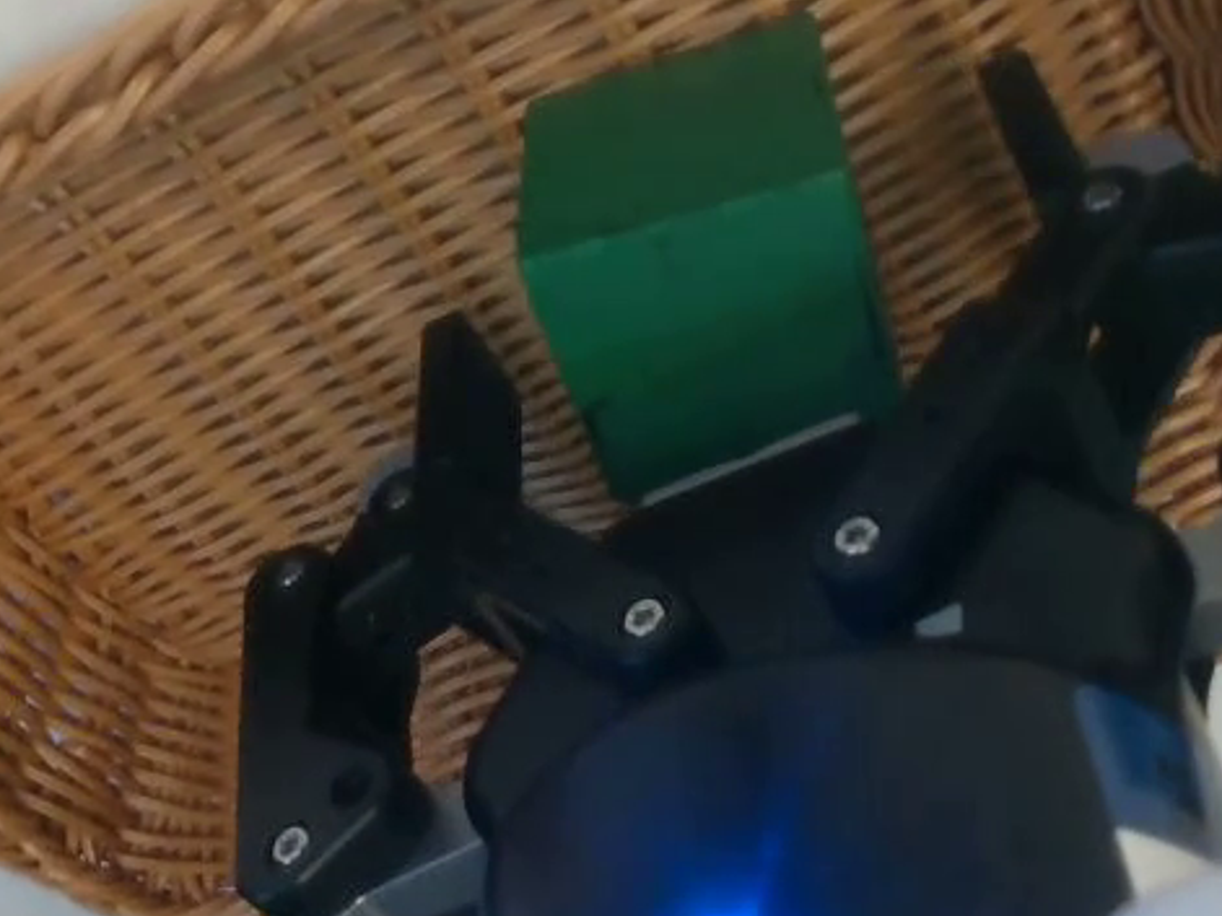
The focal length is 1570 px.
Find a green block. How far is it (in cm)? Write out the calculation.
Position in the image: (704, 278)
Edges: (537, 318), (859, 212)
Size in pixels = √((859 − 537)² + (318 − 212)²) = 339 px
Real size ≈ 4.9 cm
Depth = focal length × real size ÷ size in pixels = 1570 × 4.9 ÷ 339 = 22.7 cm
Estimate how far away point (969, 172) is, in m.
0.278
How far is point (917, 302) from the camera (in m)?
0.294
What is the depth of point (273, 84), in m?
0.271
